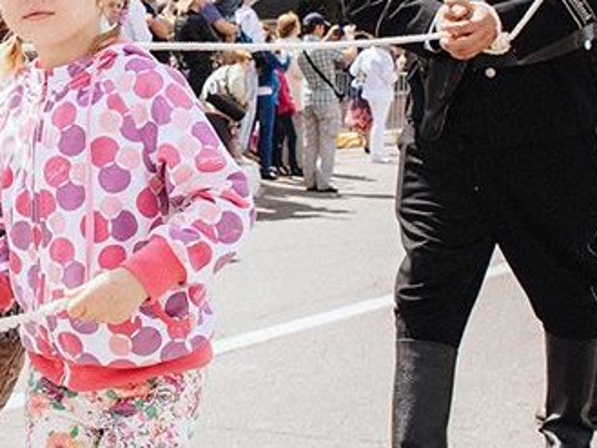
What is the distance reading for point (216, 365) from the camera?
7.50 metres

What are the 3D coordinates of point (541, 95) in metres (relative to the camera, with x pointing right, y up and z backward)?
(0.74, 0.39, -4.80)

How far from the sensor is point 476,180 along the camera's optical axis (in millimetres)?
4896

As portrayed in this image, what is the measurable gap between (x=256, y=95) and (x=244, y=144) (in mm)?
811

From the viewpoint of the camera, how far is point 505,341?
26.3ft

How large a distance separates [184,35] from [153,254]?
489 inches

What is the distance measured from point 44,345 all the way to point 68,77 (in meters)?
0.54

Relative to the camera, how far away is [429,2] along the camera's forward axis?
4.75 m

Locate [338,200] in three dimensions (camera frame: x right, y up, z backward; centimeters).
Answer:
(40, 24, -1592)

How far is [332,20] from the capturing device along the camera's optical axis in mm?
41672

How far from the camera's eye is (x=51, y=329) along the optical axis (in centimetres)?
314

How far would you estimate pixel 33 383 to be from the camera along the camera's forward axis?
10.7ft

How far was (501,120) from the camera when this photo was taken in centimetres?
479

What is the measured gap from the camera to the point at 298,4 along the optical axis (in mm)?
44135

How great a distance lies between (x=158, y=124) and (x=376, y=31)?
1879mm

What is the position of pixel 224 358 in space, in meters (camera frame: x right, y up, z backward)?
(-0.36, -0.65, -7.67)

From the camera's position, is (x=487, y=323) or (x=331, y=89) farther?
(x=331, y=89)

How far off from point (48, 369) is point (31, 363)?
72 mm

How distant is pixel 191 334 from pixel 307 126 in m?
13.6
